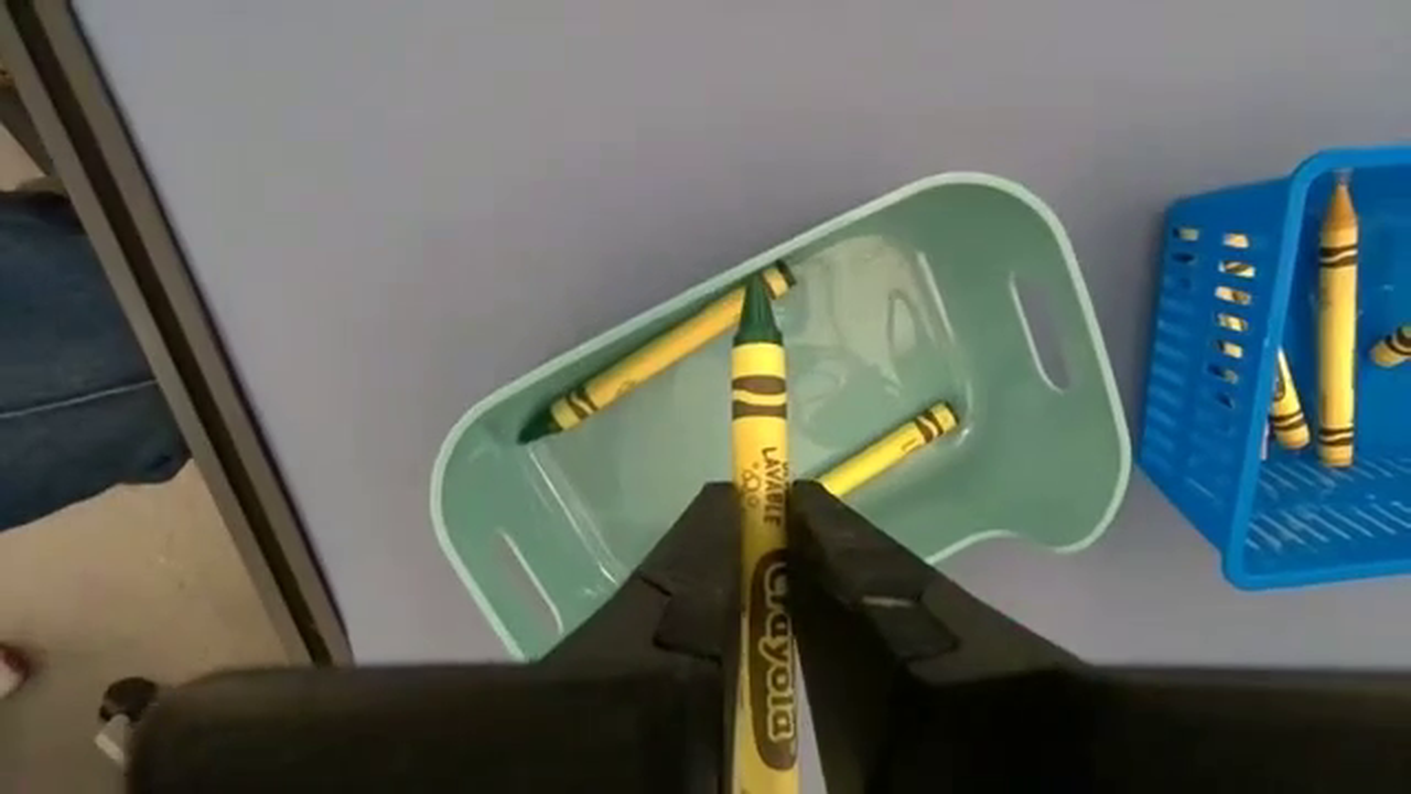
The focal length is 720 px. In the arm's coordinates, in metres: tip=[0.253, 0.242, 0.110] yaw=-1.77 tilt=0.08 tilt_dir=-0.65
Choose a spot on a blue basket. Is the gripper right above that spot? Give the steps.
Blue basket: at (1306, 526)
Going straight down, the gripper lands at: (731, 350)
Offset right in the picture ≈ 0.169 m
Offset up in the picture ≈ -0.048 m
Picture right, in the arm's axes = (cos(yaw), sin(yaw)) = (cos(-1.77), sin(-1.77)) = (-0.198, -0.980)
Picture up, in the arm's axes = (-sin(yaw), cos(yaw)) = (0.980, -0.198)
Move = offset right · picture right + offset up · picture up = 0.169 · (-0.198, -0.980) + (-0.048) · (0.980, -0.198) = (-0.081, -0.156) m
Target = tip + move = (0.253, 0.242) + (-0.081, -0.156) = (0.172, 0.086) m
Distance to move = √((-0.081)² + (-0.156)²) = 0.176 m
Lined up (within 0.02 m)? 0.176 ≥ 0.02, so no
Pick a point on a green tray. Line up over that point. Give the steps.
Green tray: at (913, 329)
Going straight down, the gripper lands at: (731, 350)
Offset right in the picture ≈ 0.056 m
Offset up in the picture ≈ 0.005 m
Picture right, in the arm's axes = (cos(yaw), sin(yaw)) = (cos(-1.77), sin(-1.77)) = (-0.198, -0.980)
Picture up, in the arm's axes = (-sin(yaw), cos(yaw)) = (0.980, -0.198)
Move = offset right · picture right + offset up · picture up = 0.056 · (-0.198, -0.980) + 0.005 · (0.980, -0.198) = (-0.006, -0.056) m
Target = tip + move = (0.253, 0.242) + (-0.006, -0.056) = (0.247, 0.186) m
Distance to move = √((-0.006)² + (-0.056)²) = 0.056 m
Lined up to begin with (within 0.02 m)? 0.056 ≥ 0.02, so no
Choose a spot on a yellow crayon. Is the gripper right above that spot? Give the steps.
Yellow crayon: at (933, 422)
Going straight down, the gripper lands at: (731, 350)
Offset right in the picture ≈ 0.063 m
Offset up in the picture ≈ -0.022 m
Picture right, in the arm's axes = (cos(yaw), sin(yaw)) = (cos(-1.77), sin(-1.77)) = (-0.198, -0.980)
Picture up, in the arm's axes = (-sin(yaw), cos(yaw)) = (0.980, -0.198)
Move = offset right · picture right + offset up · picture up = 0.063 · (-0.198, -0.980) + (-0.022) · (0.980, -0.198) = (-0.034, -0.057) m
Target = tip + move = (0.253, 0.242) + (-0.034, -0.057) = (0.219, 0.185) m
Distance to move = √((-0.034)² + (-0.057)²) = 0.066 m
Lined up (within 0.02 m)? 0.066 ≥ 0.02, so no
